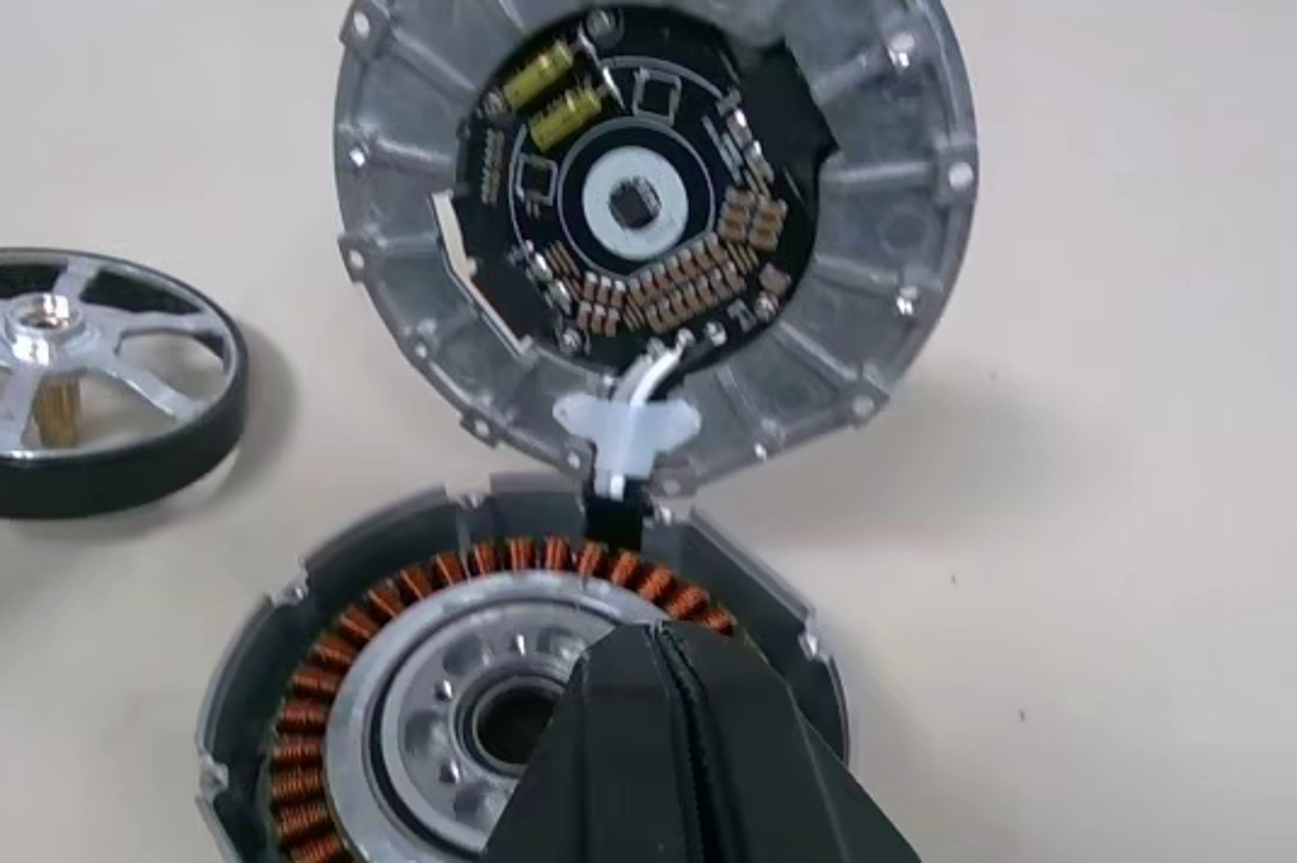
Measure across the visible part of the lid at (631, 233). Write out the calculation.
True size ≈ 9.2 cm
Edge pixels: (345, 233), (966, 233)
Size in the image = 966 − 345 = 621 px
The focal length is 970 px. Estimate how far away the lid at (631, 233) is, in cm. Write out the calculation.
Depth = focal length × true size ÷ size in the image = 970 × 9.2 ÷ 621 = 14.4 cm
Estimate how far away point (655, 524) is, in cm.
16.7
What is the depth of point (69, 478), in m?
0.184
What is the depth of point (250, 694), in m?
0.148
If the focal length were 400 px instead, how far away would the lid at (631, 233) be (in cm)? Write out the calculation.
Depth = focal length × true size ÷ size in the image = 400 × 9.2 ÷ 621 = 5.9 cm
